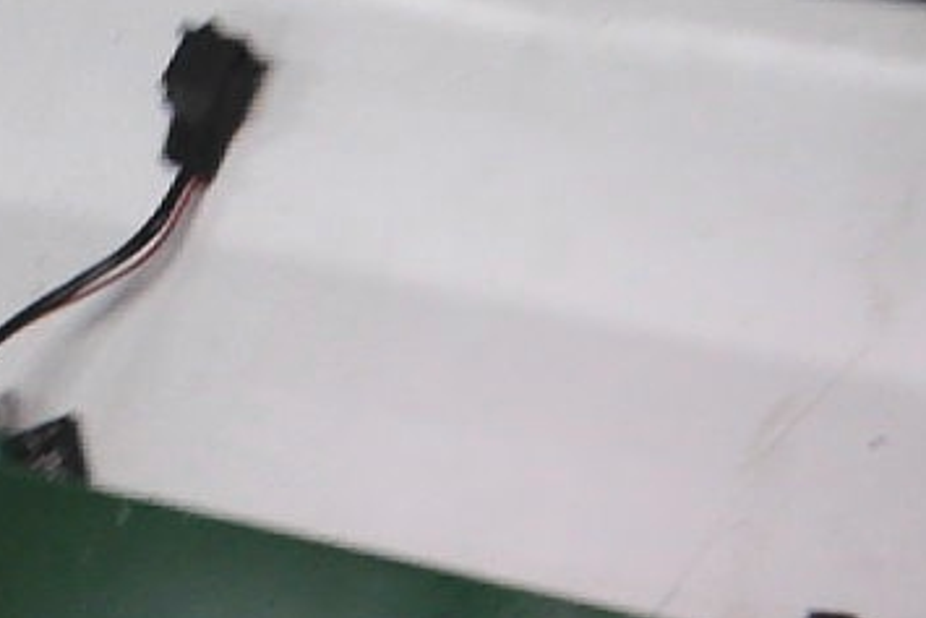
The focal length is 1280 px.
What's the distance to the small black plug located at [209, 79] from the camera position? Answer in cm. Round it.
34 centimeters
